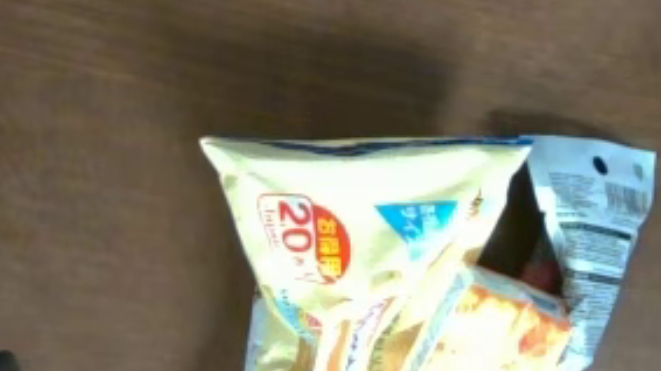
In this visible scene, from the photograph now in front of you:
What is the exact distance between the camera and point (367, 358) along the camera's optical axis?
0.304 meters

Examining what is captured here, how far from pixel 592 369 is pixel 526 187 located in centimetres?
9.9

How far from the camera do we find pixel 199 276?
350 mm

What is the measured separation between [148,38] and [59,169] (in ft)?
0.222

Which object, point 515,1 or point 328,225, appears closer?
point 328,225

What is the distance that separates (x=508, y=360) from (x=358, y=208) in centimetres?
9.1

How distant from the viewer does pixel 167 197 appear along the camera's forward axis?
34.5cm

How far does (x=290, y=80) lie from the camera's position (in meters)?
0.346

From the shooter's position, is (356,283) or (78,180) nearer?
(356,283)

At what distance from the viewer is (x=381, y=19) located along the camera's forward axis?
0.347m

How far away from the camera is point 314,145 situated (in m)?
0.293

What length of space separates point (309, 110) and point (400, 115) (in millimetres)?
42

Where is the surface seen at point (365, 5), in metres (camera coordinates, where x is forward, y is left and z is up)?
(0.346, -0.017, 0.083)

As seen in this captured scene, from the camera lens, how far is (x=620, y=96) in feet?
1.190

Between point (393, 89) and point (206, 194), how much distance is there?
0.097m

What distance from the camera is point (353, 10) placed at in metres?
0.346

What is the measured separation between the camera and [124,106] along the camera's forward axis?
33.9 cm

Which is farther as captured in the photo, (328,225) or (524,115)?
(524,115)

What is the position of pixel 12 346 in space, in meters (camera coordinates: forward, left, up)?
(0.344, 0.134, -0.068)

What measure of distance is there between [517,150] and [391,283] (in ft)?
0.261

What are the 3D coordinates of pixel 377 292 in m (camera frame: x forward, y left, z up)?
(0.284, -0.018, -0.039)
